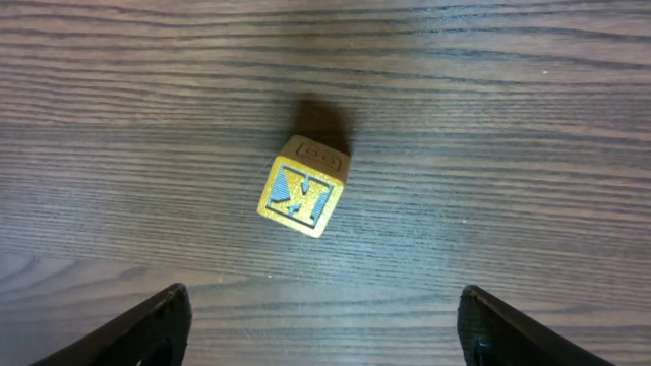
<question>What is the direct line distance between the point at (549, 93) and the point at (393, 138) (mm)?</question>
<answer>65 millimeters</answer>
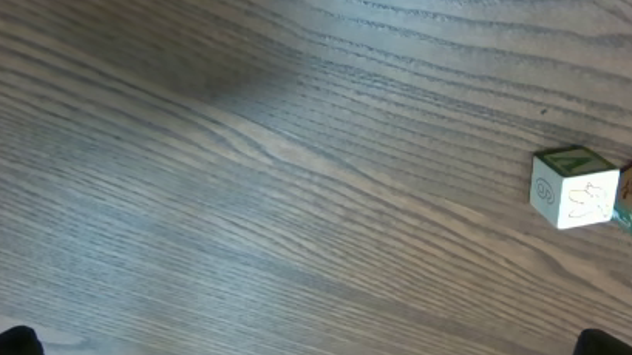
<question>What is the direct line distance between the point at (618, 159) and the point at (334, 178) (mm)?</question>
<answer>162 millimeters</answer>
